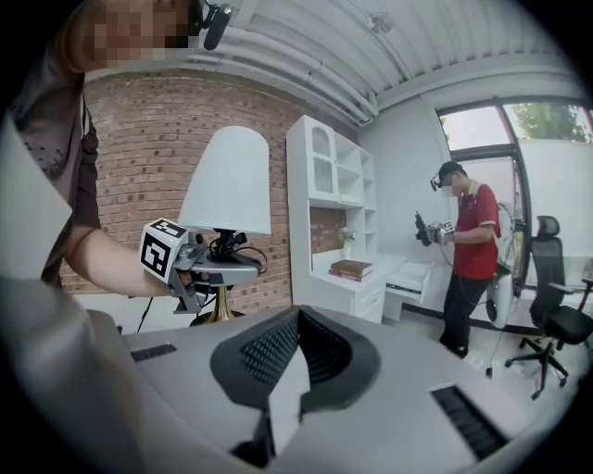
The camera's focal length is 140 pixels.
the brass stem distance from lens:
214 millimeters
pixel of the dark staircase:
Not in this picture
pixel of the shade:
228,180
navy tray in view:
0
